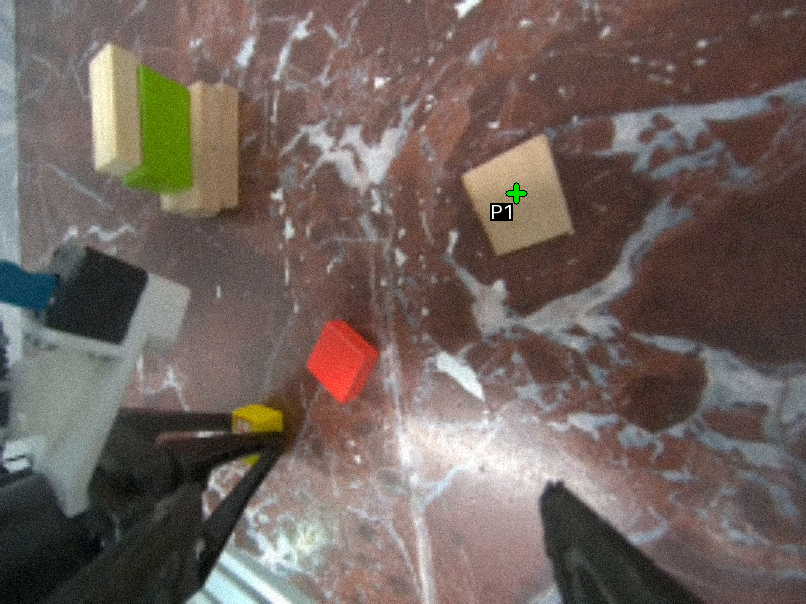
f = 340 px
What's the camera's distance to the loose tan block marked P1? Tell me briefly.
Maybe 131 millimetres.
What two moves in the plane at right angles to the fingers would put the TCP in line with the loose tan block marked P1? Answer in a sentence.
Correction is 59 millimetres to the right and 64 millimetres up.
